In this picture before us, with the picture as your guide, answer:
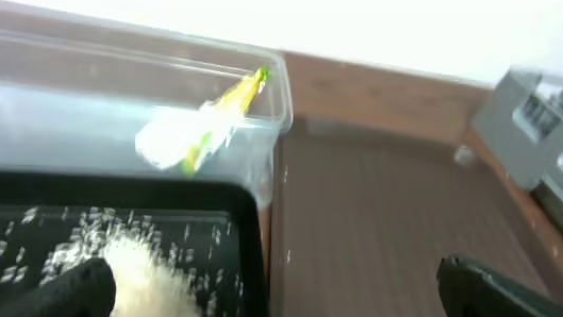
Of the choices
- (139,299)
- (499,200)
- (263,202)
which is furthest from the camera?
(499,200)

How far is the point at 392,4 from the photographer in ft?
1.89

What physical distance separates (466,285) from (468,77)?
2.346 ft

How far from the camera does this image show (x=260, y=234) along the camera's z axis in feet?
0.90

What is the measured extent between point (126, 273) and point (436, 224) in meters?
0.31

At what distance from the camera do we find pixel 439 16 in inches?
23.54

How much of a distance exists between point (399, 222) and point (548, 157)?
0.762 feet

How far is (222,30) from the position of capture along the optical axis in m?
0.58

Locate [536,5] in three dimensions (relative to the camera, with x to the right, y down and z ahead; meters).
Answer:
(0.447, -0.267, 0.604)

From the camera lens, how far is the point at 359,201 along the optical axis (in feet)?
1.24

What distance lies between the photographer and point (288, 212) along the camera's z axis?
0.34 metres

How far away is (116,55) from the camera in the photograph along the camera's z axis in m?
0.36

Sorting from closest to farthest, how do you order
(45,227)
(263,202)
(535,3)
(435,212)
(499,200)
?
(45,227) < (263,202) < (435,212) < (499,200) < (535,3)

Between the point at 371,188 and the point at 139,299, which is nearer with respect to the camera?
the point at 139,299

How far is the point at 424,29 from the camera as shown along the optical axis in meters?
0.61

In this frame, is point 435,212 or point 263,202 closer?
point 263,202

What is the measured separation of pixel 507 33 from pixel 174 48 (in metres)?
0.61

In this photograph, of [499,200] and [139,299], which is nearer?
[139,299]

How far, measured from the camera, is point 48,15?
32.8cm

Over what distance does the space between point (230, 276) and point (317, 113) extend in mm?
277

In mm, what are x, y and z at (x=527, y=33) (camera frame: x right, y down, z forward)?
(455, -231, 639)

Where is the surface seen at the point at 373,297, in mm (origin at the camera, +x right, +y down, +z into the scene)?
(78, 119, 298)

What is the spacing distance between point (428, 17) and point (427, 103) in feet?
0.50
